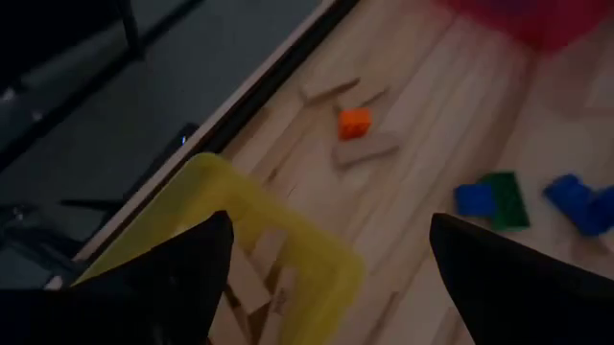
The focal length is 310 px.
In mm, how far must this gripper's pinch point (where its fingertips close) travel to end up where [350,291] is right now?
224

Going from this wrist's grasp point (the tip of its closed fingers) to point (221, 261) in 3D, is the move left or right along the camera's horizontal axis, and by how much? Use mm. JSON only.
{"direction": "left", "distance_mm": 36}

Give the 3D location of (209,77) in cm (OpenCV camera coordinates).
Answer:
(-45.4, -45.0, 141.4)

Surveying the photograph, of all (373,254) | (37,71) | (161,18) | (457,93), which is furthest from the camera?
(161,18)

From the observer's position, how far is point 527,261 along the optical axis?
0.070m

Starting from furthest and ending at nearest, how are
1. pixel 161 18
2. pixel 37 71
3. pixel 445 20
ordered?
1. pixel 161 18
2. pixel 37 71
3. pixel 445 20

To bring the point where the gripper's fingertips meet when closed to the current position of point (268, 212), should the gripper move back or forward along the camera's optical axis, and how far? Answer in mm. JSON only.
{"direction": "forward", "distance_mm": 211}

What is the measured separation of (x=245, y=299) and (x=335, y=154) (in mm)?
178

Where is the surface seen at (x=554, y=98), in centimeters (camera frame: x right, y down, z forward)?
(33.5, -10.5, 41.8)

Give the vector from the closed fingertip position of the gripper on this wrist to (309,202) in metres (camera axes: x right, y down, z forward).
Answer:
(-0.010, 0.011, 0.232)

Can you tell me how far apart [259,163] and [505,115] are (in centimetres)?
32.3

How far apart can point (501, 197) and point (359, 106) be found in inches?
7.54

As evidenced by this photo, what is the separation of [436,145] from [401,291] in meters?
0.179

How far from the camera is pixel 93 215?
1154mm

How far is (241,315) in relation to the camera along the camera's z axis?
27.2 cm

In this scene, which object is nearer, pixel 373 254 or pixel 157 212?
pixel 157 212

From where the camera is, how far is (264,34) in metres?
1.530

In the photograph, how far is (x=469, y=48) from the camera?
44.2 cm

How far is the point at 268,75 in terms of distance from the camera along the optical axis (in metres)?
0.384

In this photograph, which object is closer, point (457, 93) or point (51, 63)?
point (457, 93)

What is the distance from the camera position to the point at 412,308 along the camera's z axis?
30.8 centimetres

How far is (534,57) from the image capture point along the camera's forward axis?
0.443m

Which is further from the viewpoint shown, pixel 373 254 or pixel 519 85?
pixel 519 85

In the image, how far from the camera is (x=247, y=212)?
0.329 metres

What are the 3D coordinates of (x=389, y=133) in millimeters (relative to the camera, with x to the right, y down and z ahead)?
(95, -49, 366)

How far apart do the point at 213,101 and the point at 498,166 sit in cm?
122.8

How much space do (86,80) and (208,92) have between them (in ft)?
1.785
